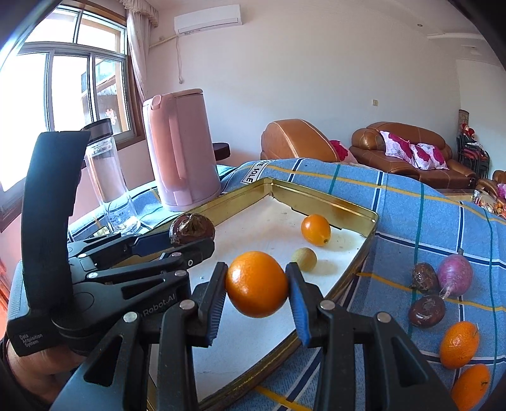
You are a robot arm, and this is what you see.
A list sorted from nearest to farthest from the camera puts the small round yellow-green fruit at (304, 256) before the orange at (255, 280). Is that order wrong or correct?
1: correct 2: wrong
2
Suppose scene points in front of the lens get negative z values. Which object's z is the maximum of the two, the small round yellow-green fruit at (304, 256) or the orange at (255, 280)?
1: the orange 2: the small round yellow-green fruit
1
